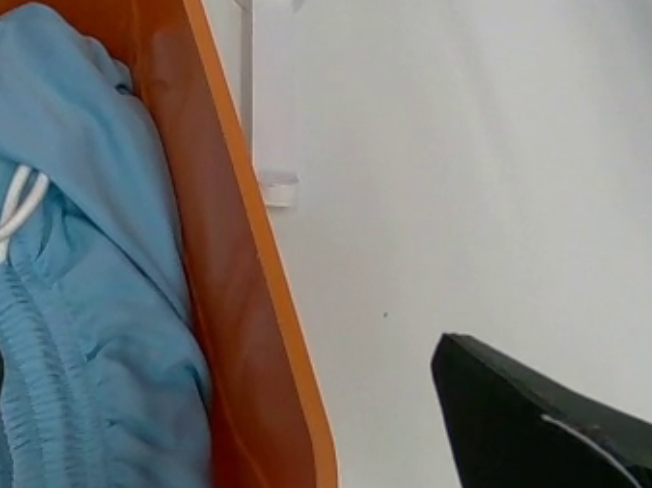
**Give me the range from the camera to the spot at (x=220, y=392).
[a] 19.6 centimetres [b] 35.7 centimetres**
[b] 35.7 centimetres

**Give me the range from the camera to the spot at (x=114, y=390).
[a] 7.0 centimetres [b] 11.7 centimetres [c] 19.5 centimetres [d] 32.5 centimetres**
[d] 32.5 centimetres

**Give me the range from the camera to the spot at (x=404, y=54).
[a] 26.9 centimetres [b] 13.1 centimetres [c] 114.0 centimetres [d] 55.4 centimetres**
[d] 55.4 centimetres

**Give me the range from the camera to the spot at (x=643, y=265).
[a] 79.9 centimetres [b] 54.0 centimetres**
[b] 54.0 centimetres

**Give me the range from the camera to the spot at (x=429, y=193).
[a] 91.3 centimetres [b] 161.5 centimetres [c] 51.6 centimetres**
[c] 51.6 centimetres

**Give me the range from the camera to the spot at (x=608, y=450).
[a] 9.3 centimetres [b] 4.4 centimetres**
[a] 9.3 centimetres

